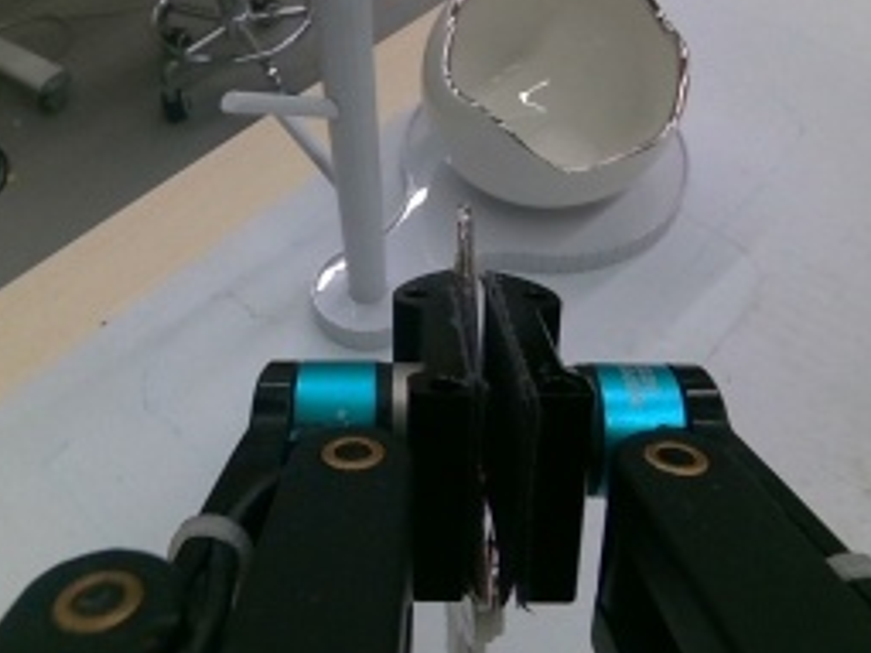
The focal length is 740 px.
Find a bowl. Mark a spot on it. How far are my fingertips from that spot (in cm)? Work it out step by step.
Where the fingertips would meet: at (463, 349), depth ≈ 11.4 cm
Bowl: at (551, 76), depth ≈ 43.3 cm
Ahead = object depth − fingertip depth = 43.3 − 11.4 = 31.9 cm
Right of the fingertips ≈ 7.9 cm
Down from the fingertips ≈ -13.8 cm
Distance = √(ahead² + right² + down²) = √(31.9² + 7.9² + (-13.8)²) = 35.6 cm
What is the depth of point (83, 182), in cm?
137.7
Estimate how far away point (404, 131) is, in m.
0.46
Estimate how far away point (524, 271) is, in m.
0.41
